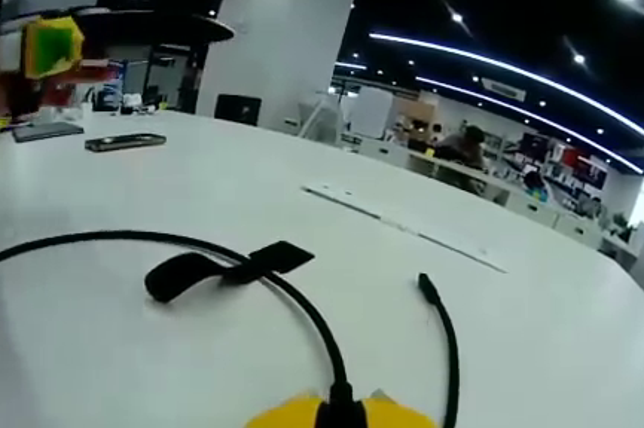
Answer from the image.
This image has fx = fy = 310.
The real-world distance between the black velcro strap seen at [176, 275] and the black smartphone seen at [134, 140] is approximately 19.3in.
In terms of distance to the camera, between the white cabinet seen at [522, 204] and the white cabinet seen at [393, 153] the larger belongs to the white cabinet seen at [393, 153].
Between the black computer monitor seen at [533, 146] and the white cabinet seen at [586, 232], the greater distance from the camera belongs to the black computer monitor.
